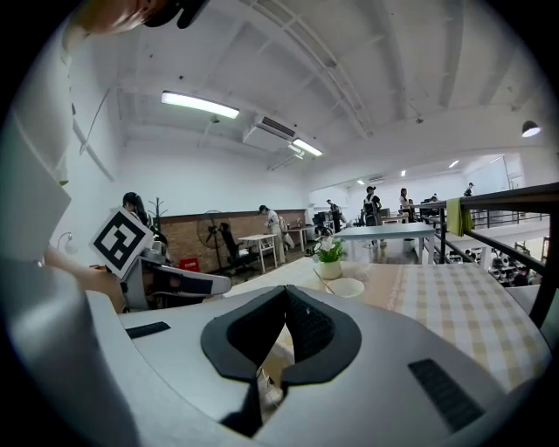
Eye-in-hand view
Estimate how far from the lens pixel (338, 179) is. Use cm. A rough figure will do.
438 centimeters
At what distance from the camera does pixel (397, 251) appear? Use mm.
2372 millimeters
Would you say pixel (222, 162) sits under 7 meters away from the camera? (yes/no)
Yes
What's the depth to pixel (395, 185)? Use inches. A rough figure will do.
170 inches
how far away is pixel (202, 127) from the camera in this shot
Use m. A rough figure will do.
2.24 meters
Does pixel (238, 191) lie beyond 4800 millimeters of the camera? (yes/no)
No
